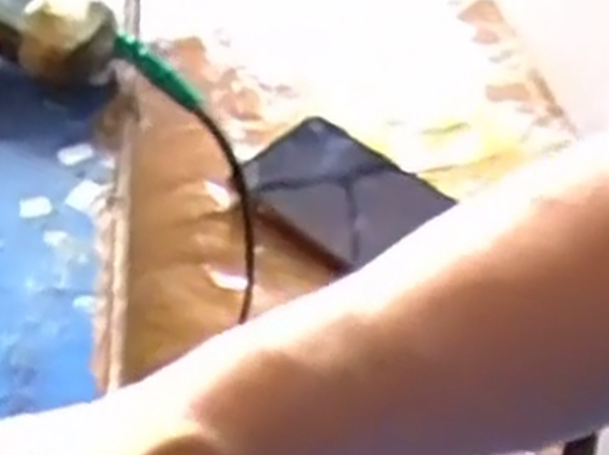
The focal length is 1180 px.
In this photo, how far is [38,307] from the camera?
1.229 ft

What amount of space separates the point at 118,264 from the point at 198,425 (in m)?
0.14

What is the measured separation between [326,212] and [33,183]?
29.4cm

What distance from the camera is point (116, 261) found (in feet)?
1.28

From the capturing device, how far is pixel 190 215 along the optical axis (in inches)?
27.82

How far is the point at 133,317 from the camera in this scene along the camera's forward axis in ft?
2.16

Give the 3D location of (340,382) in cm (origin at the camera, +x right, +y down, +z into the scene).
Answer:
(0.8, 3.6, 27.4)

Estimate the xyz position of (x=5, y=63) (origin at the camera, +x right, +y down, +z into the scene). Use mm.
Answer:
(-117, -64, 455)

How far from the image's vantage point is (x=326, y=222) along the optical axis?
68.2 cm

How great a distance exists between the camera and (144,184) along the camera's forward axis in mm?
722

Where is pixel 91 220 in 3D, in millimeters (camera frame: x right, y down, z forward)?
(-73, -2, 403)

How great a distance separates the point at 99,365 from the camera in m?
0.36

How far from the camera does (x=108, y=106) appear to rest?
1.455ft

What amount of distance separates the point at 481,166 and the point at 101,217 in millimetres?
362

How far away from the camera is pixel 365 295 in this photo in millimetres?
306

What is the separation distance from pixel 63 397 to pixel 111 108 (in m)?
0.13
